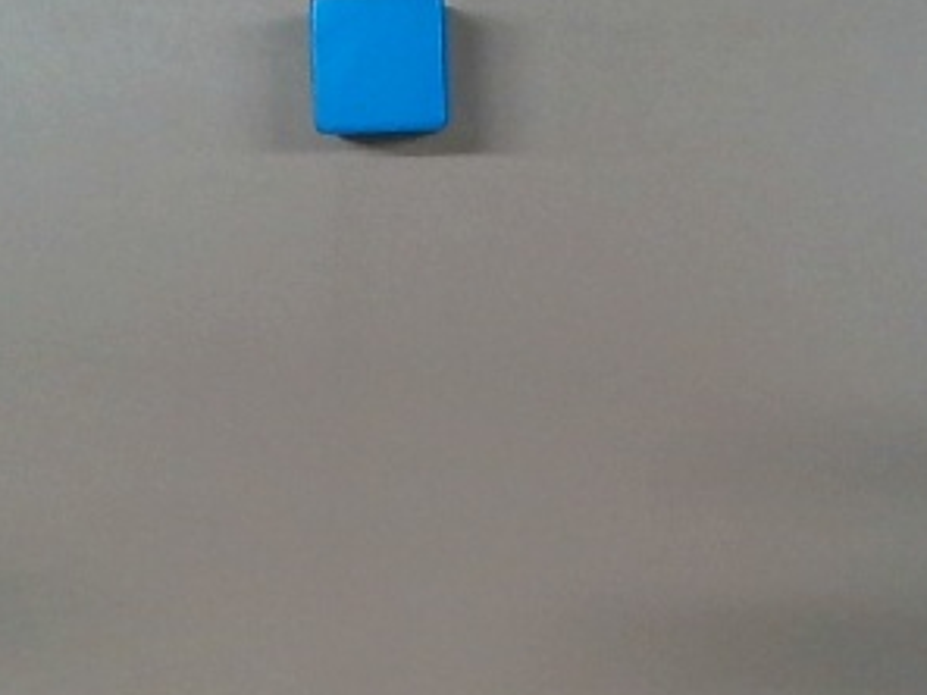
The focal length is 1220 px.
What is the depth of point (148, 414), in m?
0.530
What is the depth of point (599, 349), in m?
0.510
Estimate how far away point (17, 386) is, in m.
0.532
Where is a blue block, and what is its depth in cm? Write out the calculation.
Position in the image: (377, 39)
Opposite edges: (314, 65), (446, 60)
Size in pixels = √((446 - 314)² + (65 - 60)²) = 132 px
True size ≈ 4.8 cm
Distance = focal length · true size / size in pixels = 1220 · 4.8 / 132 = 44.4 cm
